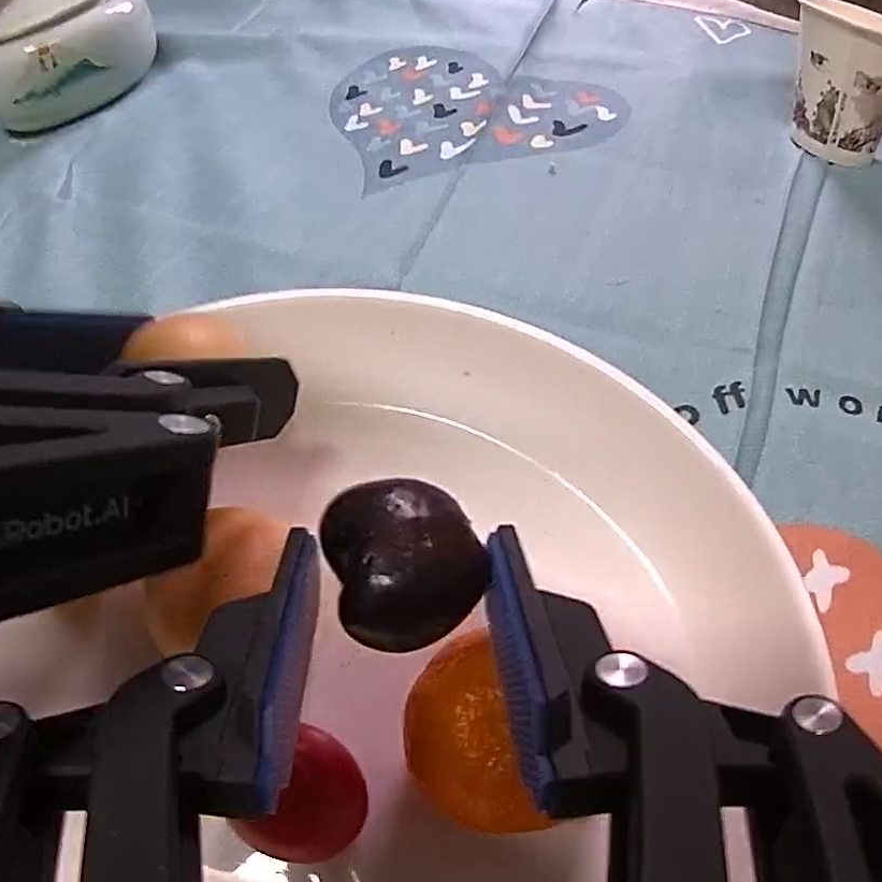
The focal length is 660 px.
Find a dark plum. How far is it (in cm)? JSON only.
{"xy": [405, 577], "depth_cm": 10.3}
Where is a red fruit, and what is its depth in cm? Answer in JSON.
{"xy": [308, 797], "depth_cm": 11.4}
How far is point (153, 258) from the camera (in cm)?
27.5
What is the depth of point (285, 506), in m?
0.184
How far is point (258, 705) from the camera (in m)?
0.071
